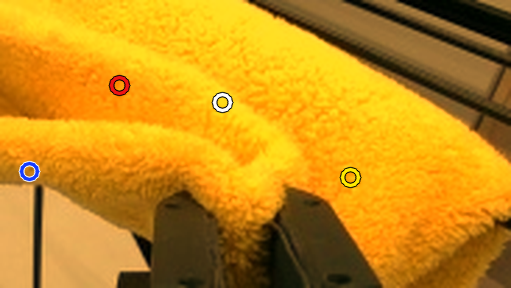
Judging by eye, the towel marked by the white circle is 123mm from the camera.
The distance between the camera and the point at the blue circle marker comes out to 134mm.
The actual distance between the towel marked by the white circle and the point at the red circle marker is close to 26mm.
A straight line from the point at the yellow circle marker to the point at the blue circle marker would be 71mm long.
